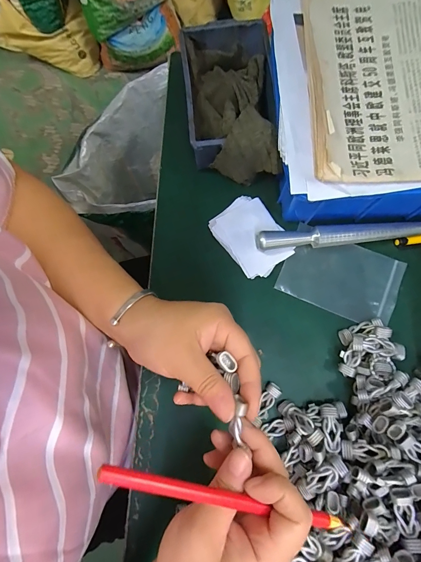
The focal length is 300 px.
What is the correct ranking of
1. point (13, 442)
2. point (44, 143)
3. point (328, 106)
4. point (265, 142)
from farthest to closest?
1. point (44, 143)
2. point (265, 142)
3. point (328, 106)
4. point (13, 442)

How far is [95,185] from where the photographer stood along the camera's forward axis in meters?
0.597

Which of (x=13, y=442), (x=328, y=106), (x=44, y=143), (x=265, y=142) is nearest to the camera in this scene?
(x=13, y=442)

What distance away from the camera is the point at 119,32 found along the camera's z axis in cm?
110.0

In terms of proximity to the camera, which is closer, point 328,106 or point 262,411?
point 328,106

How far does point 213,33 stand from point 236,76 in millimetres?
50

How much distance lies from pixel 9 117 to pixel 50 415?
160.3 cm

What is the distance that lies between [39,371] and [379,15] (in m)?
0.403

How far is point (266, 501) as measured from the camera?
18.5 cm

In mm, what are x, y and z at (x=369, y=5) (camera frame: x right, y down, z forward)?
(144, -248, 267)

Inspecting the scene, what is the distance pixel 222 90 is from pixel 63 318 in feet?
0.876

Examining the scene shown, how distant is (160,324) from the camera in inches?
8.41

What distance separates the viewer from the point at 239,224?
323 mm

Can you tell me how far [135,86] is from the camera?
0.536 metres

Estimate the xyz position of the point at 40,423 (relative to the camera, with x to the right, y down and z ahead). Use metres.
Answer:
(-0.113, 0.095, 0.197)

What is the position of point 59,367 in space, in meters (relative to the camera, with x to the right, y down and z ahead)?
(-0.106, 0.060, 0.206)

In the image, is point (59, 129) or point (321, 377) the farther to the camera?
point (59, 129)

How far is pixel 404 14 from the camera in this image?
26.3 centimetres

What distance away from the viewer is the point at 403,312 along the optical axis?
314mm

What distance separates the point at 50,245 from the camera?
250 mm

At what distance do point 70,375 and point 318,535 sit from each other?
0.237 metres

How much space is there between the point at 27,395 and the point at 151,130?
58.0 centimetres

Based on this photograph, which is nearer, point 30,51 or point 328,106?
point 328,106
